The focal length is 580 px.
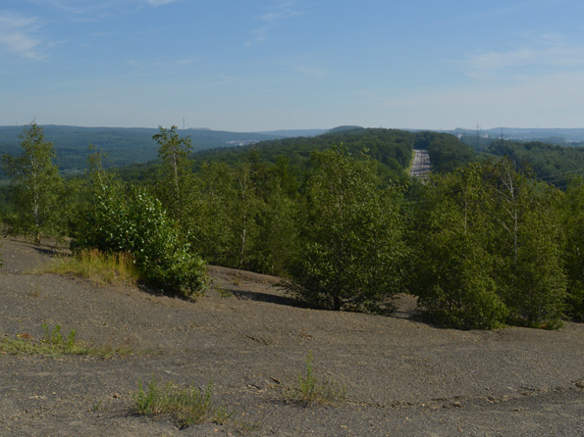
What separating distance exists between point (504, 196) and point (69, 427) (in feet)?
53.8

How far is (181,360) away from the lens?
9.09 m

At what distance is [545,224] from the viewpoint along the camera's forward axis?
19264mm

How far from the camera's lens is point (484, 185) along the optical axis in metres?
19.4

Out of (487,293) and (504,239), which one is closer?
(487,293)

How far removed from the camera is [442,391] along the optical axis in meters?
8.93

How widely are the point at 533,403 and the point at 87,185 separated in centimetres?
2507

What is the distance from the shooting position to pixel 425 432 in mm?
6841

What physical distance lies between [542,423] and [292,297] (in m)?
10.9

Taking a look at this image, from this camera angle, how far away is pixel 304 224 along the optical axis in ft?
57.2

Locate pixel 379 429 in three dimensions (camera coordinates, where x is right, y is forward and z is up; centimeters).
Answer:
(102, 679, -248)

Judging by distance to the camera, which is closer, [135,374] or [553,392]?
[135,374]

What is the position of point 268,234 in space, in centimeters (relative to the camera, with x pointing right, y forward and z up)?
(-154, 3751, -105)

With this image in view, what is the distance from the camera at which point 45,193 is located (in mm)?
29818

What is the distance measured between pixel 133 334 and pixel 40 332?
61.4 inches

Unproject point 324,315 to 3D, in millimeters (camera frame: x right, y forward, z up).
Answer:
(814, 14580, -2439)

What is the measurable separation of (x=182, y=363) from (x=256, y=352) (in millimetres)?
1565

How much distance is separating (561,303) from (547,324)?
0.82 meters

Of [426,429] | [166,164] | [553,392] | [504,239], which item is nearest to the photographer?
[426,429]

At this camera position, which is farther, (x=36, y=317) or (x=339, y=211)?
(x=339, y=211)

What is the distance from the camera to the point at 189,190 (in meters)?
23.1

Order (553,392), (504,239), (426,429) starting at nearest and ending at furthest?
(426,429)
(553,392)
(504,239)

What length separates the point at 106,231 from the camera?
14.5 metres
